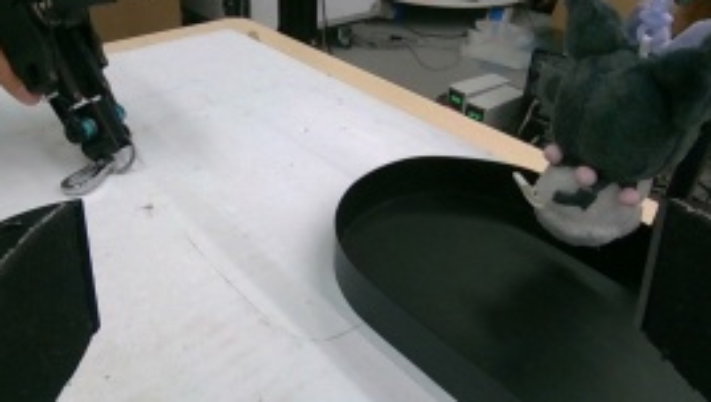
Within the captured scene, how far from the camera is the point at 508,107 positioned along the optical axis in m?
1.787

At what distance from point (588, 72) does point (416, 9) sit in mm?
3031

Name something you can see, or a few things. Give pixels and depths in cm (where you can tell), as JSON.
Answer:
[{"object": "key ring", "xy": [96, 175]}, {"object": "black oval tray", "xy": [485, 279], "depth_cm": 33.5}, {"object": "grey plush toy", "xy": [619, 120], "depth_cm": 26.0}]

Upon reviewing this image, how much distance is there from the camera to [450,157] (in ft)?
1.258

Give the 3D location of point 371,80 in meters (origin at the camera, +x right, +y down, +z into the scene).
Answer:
(0.016, -0.130, 0.624)

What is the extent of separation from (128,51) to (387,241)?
42.0 centimetres

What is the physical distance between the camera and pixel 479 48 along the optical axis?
260.3 centimetres

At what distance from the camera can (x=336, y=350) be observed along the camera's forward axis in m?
0.284

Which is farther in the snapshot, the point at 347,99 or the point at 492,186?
the point at 347,99

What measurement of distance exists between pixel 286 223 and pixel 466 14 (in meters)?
2.986

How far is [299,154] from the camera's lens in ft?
1.457

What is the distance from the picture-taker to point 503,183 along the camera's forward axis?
14.99 inches

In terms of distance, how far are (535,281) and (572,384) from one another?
2.79 inches

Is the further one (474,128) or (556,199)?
(474,128)

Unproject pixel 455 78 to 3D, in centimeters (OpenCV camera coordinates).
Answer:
(40.4, -50.2, 238.6)

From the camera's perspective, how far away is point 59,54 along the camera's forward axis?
0.378 metres

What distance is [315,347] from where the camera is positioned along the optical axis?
285mm

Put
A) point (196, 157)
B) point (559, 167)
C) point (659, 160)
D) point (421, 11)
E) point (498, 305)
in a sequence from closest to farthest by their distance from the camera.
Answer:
point (659, 160) → point (559, 167) → point (498, 305) → point (196, 157) → point (421, 11)
